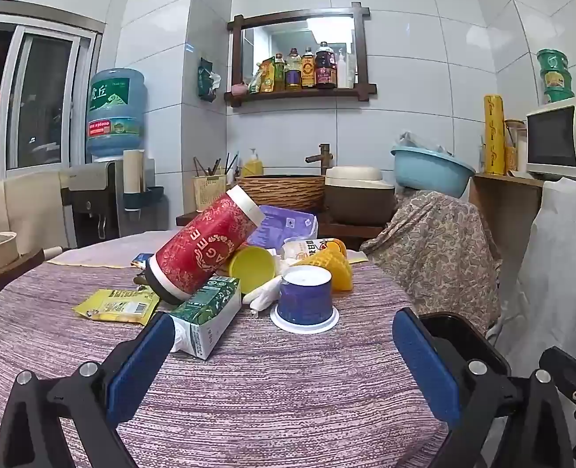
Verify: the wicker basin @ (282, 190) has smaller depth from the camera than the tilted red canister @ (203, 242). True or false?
false
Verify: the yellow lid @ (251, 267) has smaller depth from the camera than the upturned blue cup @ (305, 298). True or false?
false
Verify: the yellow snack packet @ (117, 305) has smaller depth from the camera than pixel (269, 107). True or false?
true
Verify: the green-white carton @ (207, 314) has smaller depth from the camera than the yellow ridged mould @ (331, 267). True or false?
true
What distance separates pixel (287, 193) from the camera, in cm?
93.3
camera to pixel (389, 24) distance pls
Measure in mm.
991
